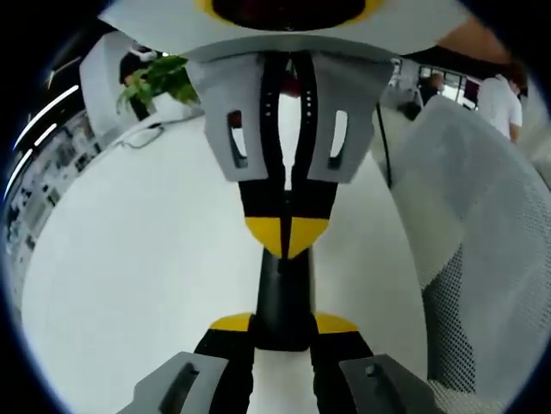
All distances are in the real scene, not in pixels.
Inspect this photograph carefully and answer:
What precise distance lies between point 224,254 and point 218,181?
11.6cm

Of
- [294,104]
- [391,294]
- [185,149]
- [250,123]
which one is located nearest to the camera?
[250,123]

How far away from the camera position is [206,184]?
0.749 ft

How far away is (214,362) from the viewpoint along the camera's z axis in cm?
5.0

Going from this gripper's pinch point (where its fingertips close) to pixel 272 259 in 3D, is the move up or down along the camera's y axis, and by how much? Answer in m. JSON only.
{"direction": "up", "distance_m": 0.022}

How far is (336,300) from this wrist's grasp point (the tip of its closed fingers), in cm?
4.3

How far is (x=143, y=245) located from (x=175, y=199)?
0.08m

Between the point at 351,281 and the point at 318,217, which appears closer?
the point at 318,217

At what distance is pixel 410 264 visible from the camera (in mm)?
143

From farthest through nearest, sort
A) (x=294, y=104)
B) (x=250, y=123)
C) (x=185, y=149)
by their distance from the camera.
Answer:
(x=294, y=104) > (x=185, y=149) > (x=250, y=123)

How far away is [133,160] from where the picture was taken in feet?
1.07

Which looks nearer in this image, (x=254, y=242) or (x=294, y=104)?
(x=254, y=242)

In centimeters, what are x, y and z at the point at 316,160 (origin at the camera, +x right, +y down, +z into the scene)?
(1.4, -2.9, 8.0)

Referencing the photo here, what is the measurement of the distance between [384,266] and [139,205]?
0.32m

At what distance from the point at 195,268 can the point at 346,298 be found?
13.3 cm

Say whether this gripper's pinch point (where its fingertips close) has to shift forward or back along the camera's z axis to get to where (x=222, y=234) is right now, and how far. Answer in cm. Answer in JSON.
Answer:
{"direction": "forward", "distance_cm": 4.9}

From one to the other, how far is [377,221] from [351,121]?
0.14 metres

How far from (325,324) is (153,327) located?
0.470 ft

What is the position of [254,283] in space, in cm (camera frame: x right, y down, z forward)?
(-2.5, 4.9, 14.1)

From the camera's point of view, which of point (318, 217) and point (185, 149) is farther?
point (185, 149)

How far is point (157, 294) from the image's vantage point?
129mm

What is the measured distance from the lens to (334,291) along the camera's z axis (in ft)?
0.44

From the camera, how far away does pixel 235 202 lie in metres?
0.20

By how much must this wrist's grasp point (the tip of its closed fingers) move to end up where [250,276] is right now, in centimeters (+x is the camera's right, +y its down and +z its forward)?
(-2.6, -0.6, 2.0)

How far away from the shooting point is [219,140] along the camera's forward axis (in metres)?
0.07

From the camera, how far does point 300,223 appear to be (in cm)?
10.3

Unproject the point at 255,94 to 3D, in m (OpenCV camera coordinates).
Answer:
(-0.012, -0.051, 0.058)
